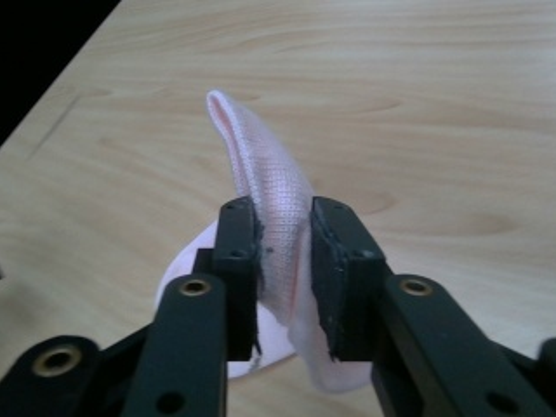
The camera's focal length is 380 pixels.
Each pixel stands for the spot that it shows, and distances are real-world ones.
The Euclidean distance from point [221, 157] to point [393, 376] measures 20.2 centimeters.
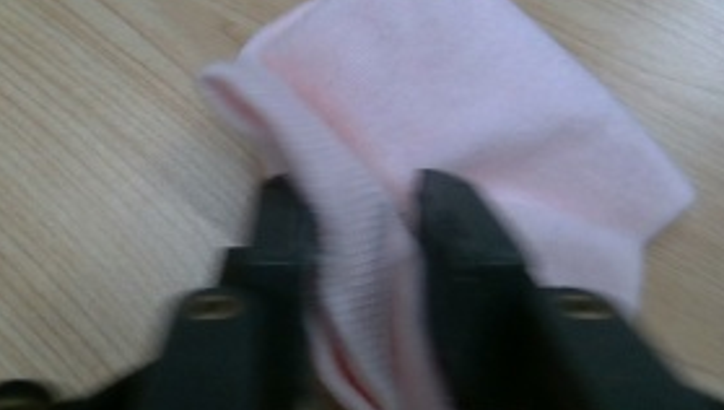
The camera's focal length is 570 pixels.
The Euclidean distance from point [631, 149] to point [45, 253] measures 11.0 centimeters.
